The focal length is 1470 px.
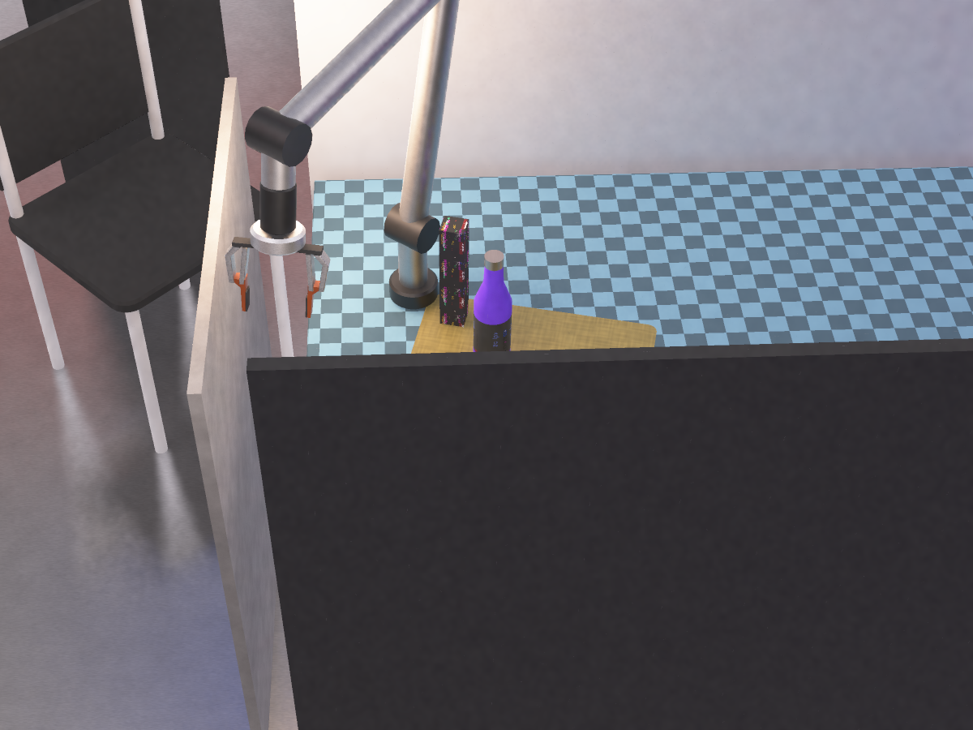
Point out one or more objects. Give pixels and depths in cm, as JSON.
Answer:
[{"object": "box", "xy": [453, 270], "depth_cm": 236.3}]

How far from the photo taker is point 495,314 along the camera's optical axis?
227.4 cm

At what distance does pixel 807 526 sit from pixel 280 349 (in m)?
1.82

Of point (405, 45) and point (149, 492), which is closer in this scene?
point (405, 45)

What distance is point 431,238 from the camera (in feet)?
7.87

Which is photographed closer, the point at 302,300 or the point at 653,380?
the point at 653,380

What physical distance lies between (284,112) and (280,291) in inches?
51.78

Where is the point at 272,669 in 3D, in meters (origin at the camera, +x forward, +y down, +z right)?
(2.881, 0.597, -0.421)

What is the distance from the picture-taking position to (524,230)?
8.619 feet

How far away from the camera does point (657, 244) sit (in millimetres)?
2606

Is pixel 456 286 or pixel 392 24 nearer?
pixel 392 24

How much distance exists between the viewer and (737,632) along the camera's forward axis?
6.693 ft

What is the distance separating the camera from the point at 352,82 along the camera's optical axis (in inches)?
80.90

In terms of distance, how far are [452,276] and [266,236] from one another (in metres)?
0.40

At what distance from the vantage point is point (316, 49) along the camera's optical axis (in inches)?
100.06

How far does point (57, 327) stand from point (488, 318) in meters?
1.64

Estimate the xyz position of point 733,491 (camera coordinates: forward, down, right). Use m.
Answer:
(1.817, 0.156, 0.306)

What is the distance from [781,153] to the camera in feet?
9.05
